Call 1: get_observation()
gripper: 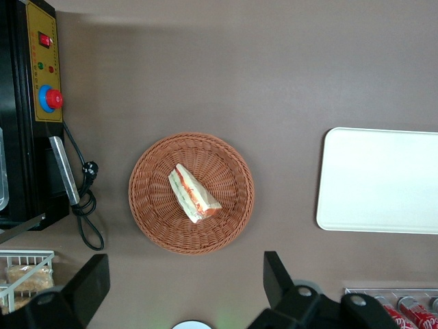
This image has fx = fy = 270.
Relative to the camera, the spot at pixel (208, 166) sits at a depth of 65.6 centimetres.
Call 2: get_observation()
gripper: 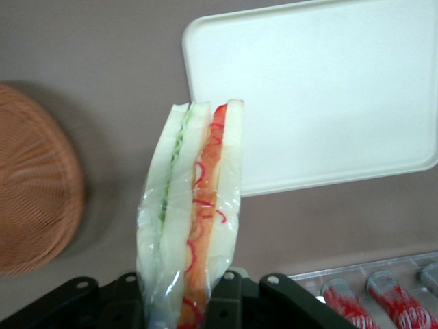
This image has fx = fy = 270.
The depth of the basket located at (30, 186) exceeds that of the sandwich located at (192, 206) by 29.3 centimetres.
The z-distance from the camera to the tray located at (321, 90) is 40.1 centimetres.
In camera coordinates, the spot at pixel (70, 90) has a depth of 39.7 centimetres.
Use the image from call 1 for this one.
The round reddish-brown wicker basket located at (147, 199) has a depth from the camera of 66.1 centimetres.
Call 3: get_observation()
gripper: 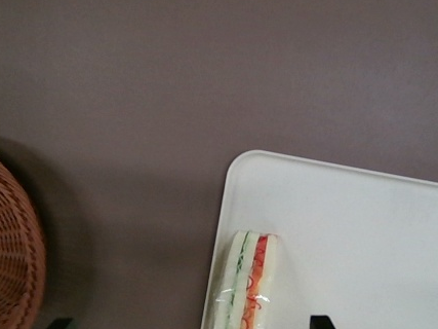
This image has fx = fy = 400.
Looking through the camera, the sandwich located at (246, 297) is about 41.6 centimetres away.
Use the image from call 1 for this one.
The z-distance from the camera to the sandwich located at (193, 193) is 58.3 centimetres.
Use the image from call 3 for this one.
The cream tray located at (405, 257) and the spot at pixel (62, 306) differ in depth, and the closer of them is the cream tray located at (405, 257).
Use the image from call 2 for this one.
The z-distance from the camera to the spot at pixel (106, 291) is 10.7 centimetres.
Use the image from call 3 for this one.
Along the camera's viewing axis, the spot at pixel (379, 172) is 41.9 centimetres out.
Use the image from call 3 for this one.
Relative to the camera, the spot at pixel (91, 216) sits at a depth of 47.6 centimetres.
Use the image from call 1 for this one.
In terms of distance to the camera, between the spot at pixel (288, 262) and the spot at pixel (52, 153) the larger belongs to the spot at pixel (288, 262).
